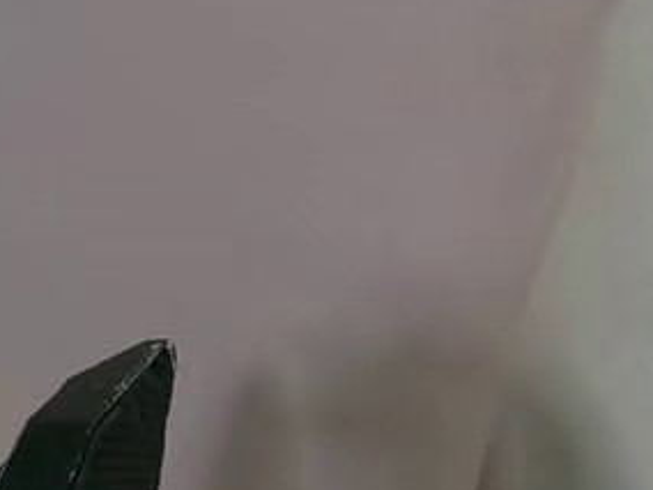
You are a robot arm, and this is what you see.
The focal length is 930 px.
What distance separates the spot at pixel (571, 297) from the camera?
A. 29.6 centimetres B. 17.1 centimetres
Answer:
A
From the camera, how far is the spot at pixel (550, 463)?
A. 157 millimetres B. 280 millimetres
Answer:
B
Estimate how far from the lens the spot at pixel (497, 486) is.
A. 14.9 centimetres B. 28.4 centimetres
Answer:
B
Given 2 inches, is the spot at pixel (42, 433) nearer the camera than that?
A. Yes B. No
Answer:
B
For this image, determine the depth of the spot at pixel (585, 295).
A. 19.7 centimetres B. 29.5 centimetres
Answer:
B
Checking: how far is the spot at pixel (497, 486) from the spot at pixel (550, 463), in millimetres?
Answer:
18 millimetres.
